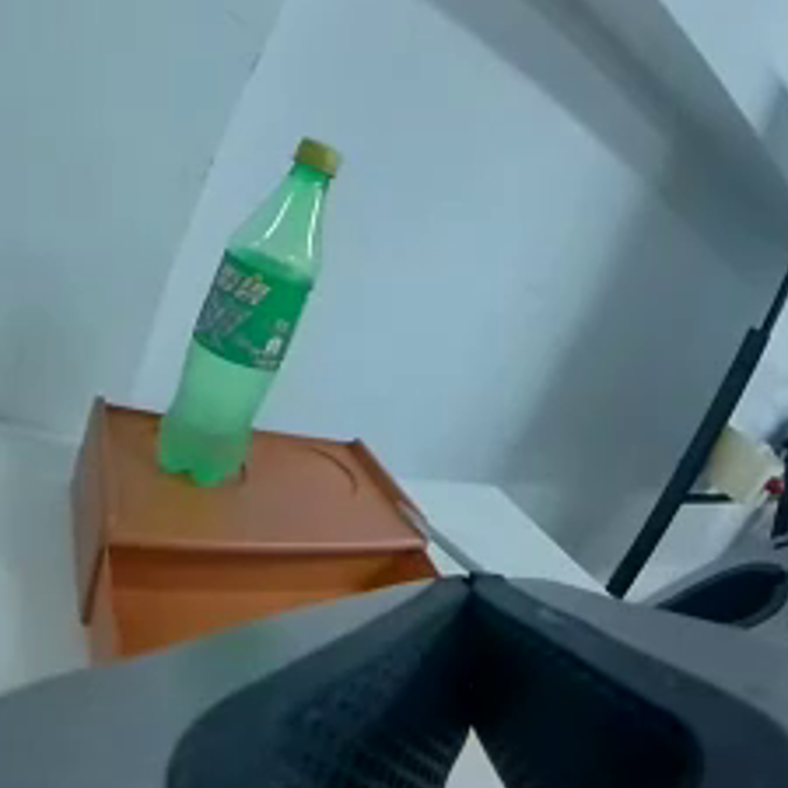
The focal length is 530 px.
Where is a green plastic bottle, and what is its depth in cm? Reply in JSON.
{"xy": [250, 313], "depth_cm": 30.4}
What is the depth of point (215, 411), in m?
0.32
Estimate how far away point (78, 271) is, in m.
0.37
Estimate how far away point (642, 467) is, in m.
1.35
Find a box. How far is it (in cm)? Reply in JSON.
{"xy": [250, 530], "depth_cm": 31.6}
